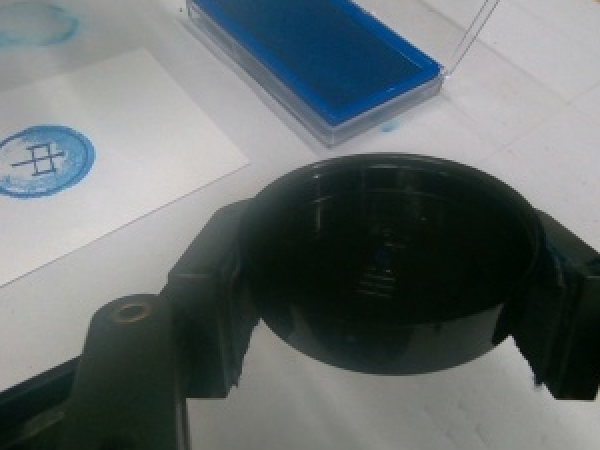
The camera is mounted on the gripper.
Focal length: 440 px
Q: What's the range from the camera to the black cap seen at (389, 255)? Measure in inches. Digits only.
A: 4
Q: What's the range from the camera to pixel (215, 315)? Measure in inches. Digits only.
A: 3
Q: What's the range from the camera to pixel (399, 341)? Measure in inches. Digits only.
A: 3
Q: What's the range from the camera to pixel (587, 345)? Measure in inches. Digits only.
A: 3
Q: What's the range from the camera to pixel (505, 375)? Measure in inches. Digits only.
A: 6
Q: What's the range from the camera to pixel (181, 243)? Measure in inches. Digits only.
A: 7
